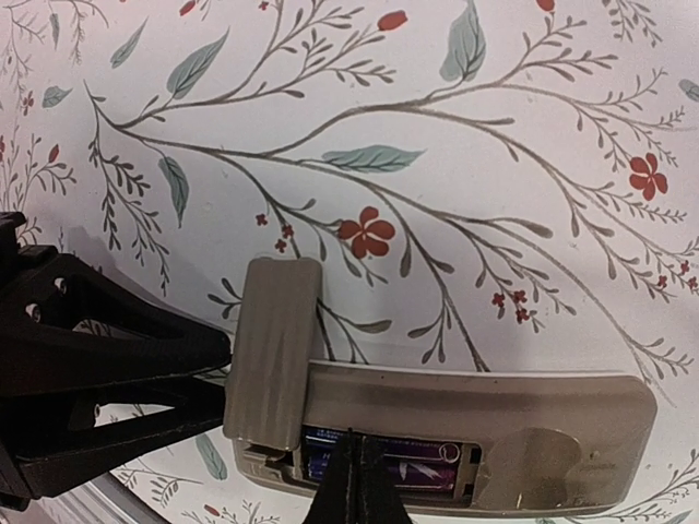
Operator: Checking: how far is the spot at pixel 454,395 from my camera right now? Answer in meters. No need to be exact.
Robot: approximately 0.09 m
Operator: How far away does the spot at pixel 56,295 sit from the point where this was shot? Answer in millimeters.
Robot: approximately 98 mm
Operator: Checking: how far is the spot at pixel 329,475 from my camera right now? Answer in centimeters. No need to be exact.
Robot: approximately 7 cm
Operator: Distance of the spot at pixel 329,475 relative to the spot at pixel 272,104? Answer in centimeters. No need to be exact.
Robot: approximately 11 cm
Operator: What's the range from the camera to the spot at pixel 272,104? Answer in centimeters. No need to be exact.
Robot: approximately 11 cm
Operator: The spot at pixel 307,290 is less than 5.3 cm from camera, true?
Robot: no
